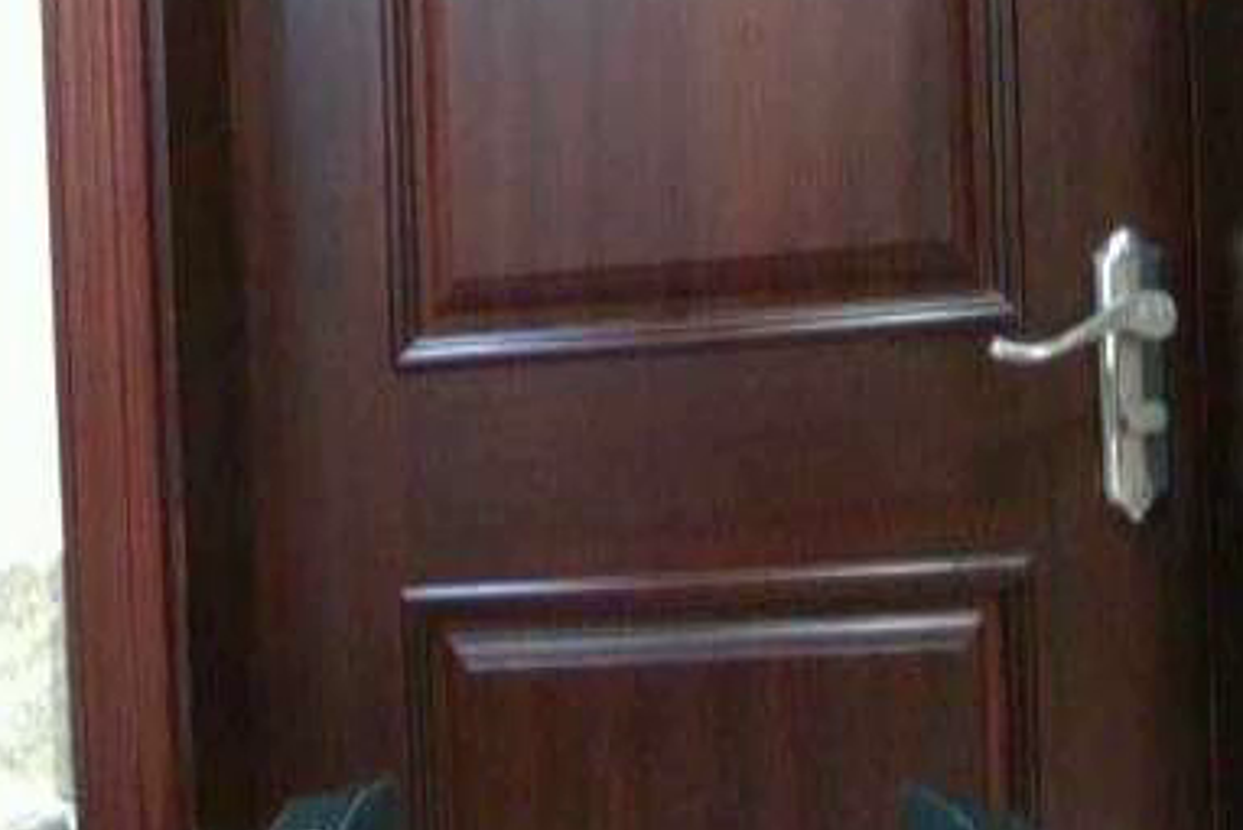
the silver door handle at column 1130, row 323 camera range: 65.6 cm.
